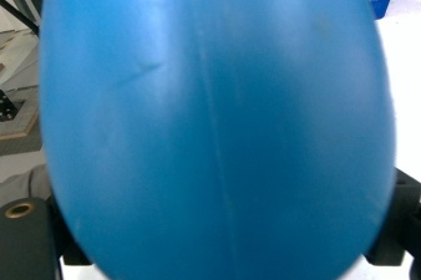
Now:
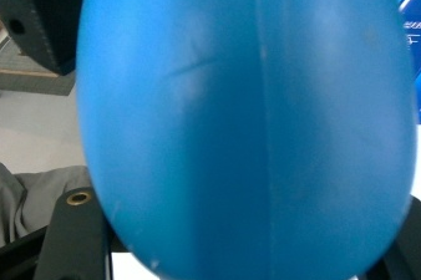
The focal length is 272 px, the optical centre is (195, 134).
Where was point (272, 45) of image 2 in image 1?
moved
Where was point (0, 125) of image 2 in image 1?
out of view
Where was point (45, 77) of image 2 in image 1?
[14, 138]
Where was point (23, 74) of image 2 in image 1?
out of view
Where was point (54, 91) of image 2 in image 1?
[24, 149]
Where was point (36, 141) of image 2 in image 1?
hidden
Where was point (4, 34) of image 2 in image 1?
out of view
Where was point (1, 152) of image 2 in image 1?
out of view
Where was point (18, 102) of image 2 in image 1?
out of view
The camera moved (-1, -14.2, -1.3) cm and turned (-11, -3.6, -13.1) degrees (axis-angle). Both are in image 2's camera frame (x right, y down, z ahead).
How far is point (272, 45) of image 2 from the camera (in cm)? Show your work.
Same point in image 1: it moved, so can't triangulate
Estimated depth ≈ 4.6 cm
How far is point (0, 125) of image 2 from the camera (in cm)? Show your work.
Same point in image 1: out of view, so can't triangulate
Estimated depth ≈ 121.0 cm
